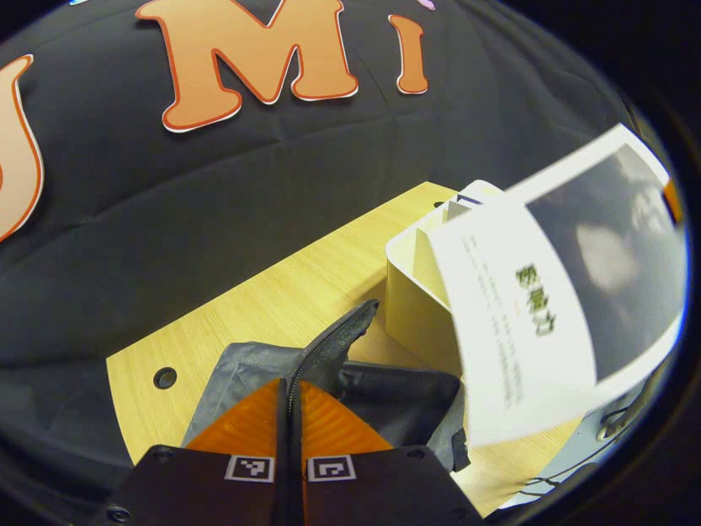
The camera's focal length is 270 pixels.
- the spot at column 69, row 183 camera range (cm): 19.5
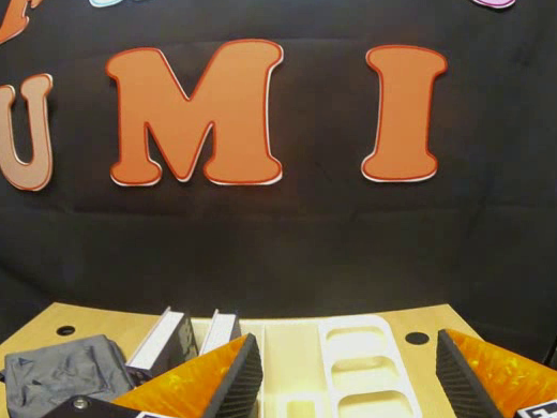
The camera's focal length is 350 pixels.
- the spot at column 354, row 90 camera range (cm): 59.6
